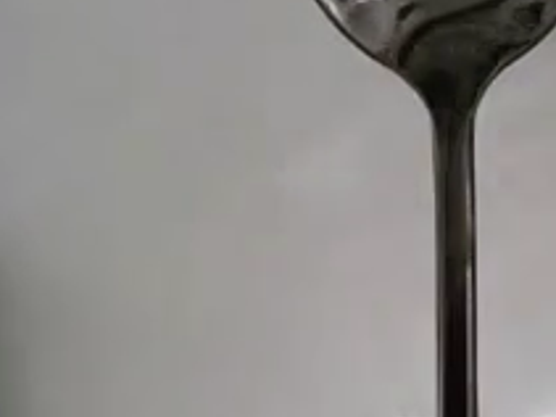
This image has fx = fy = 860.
Based on this photo, what's the distance between the surface at (214, 85) and the surface at (48, 354) in cm? Number only. 10.1
Along the viewing direction, how far away is the surface at (196, 357) in cm? Number only. 24.8
Taking depth into account, what's the distance between the surface at (159, 172) and the surface at (9, 48) in cm? Number only. 9.0
From where this photo was taken, how far away is the surface at (301, 223) in cm? Number only. 23.8
Where along the depth axis is the surface at (159, 172), counting from the camera in cm? Number only. 27.1
In the actual world, the surface at (191, 151) is how far from the surface at (301, 223) in cm? Number only. 4.8
Which sits further from the lens, the surface at (214, 85) or the surface at (9, 48)? surface at (9, 48)
How far is the surface at (48, 354) from me, looking through this camera in cm? Number only. 28.1
